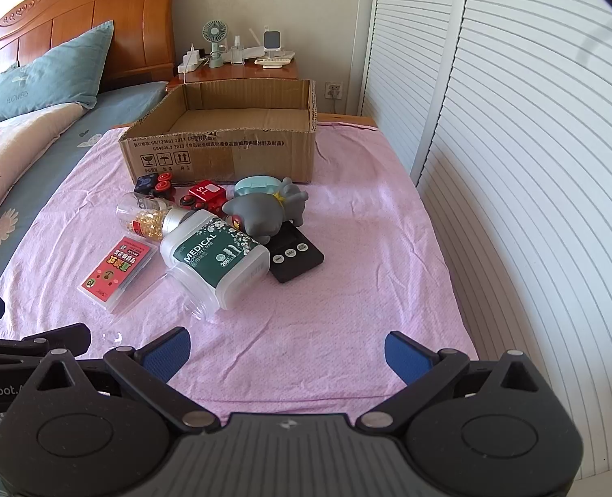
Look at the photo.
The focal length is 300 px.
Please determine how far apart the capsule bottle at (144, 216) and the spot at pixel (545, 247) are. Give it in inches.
About 20.3 in
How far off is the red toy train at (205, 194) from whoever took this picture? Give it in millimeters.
About 320 mm
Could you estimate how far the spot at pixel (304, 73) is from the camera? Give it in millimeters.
About 1268 mm
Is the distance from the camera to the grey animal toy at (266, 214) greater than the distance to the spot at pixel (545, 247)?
No
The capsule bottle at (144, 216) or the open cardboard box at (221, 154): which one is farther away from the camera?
The open cardboard box
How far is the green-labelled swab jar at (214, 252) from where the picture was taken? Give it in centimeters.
About 24.6 cm
